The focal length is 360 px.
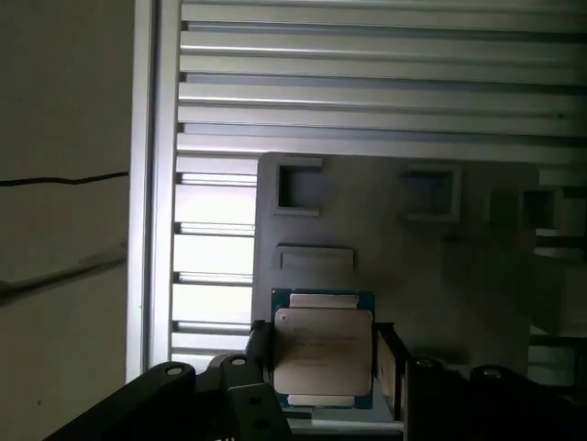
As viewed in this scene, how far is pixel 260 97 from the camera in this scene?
0.284 metres

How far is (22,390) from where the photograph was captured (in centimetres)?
114.1

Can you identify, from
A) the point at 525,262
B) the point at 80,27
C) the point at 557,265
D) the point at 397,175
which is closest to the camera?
the point at 557,265

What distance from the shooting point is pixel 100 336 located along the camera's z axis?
1.122 meters

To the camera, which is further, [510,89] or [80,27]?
[80,27]

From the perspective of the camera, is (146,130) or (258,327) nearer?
(258,327)

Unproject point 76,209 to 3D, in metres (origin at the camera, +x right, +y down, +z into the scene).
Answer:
(-0.669, -0.049, 1.105)

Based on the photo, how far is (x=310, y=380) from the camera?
0.156 metres

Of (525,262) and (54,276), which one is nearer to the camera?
(525,262)

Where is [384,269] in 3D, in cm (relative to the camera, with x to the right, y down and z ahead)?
(7.0, 3.5, 28.1)

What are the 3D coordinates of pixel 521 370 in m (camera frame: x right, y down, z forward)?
(0.179, 0.115, 0.283)

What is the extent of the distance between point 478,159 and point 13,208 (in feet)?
4.271

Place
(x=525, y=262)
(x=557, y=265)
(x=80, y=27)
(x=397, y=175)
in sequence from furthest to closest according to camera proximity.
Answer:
1. (x=80, y=27)
2. (x=397, y=175)
3. (x=525, y=262)
4. (x=557, y=265)

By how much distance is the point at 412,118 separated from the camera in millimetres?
283

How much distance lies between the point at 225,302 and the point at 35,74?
3.945 ft

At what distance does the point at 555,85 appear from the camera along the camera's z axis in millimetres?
280

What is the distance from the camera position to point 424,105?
0.925 feet

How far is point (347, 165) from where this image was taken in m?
0.280

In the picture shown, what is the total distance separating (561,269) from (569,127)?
0.198 meters

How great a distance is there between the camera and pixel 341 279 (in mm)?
280

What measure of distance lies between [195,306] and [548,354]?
0.934 ft

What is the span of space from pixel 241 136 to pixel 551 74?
246 mm

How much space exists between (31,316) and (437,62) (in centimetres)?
132.3
